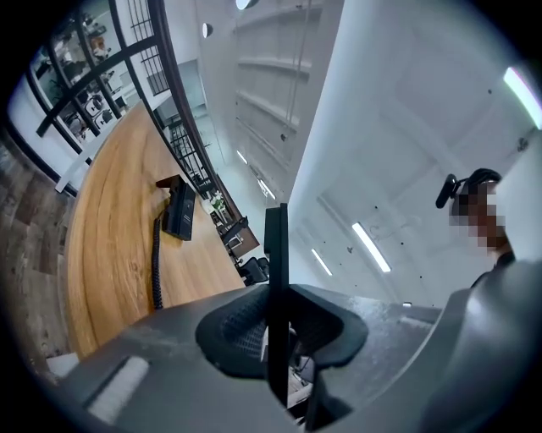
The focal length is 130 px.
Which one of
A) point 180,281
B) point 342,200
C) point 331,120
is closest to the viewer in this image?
point 180,281

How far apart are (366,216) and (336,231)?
43.21 inches

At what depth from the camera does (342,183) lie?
276.2 centimetres

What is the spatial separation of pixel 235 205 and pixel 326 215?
3438 mm

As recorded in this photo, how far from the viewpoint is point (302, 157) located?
1.619 metres

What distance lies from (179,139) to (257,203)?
360.4 cm

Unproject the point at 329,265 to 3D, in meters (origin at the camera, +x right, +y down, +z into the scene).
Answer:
(2.182, 1.876, 4.621)

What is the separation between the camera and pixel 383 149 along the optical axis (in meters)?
1.683

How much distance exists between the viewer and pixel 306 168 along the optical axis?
190.5 cm

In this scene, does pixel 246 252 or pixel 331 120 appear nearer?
pixel 331 120

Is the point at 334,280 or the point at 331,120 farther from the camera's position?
the point at 334,280

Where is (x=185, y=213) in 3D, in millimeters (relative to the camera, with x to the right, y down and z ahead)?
(-281, -15, 362)

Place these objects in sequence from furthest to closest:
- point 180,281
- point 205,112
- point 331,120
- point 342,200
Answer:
point 205,112 → point 342,200 → point 331,120 → point 180,281

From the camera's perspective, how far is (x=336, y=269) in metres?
4.351

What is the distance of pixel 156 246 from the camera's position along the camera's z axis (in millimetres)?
221

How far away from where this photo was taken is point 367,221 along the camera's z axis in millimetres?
2633

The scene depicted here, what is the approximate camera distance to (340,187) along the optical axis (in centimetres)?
285.4

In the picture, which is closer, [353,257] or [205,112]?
[353,257]

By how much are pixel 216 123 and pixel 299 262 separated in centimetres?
670.1

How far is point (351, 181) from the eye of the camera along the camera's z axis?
255.6cm

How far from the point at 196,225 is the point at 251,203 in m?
4.699

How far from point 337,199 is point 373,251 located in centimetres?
159.9

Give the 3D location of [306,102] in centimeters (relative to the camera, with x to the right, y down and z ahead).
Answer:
(35.4, -121.6, 105.1)
